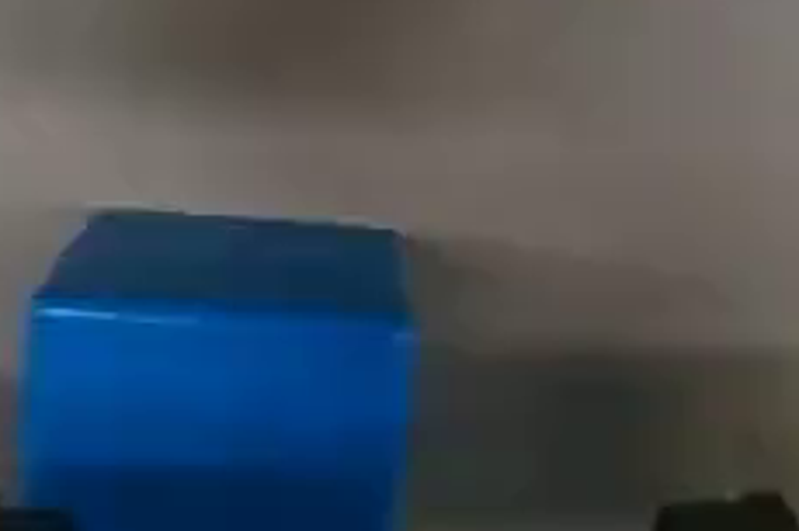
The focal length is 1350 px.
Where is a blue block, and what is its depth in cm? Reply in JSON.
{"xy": [220, 366], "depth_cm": 17.0}
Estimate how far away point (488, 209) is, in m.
0.216
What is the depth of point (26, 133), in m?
0.209
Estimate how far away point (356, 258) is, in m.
0.197
